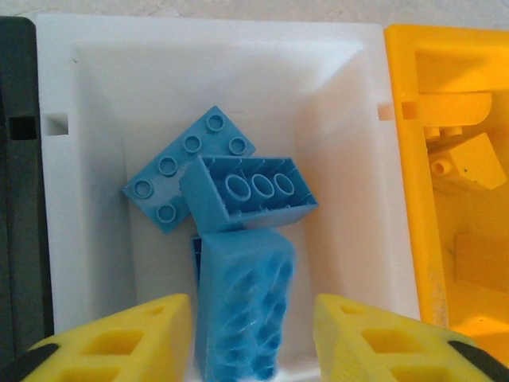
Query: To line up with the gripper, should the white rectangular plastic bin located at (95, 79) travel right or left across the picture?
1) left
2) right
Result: 2
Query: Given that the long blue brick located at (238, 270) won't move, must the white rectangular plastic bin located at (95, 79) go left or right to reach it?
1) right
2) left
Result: 1
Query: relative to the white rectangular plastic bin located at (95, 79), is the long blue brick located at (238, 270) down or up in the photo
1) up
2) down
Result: 2
